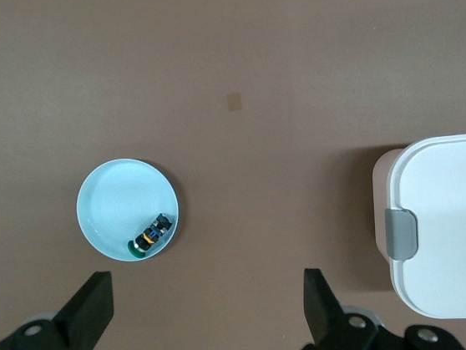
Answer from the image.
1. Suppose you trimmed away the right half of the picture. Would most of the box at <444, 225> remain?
no
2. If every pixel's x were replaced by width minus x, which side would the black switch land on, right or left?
right
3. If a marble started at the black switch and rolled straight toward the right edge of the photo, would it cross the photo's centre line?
yes
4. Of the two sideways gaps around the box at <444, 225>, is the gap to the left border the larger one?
yes
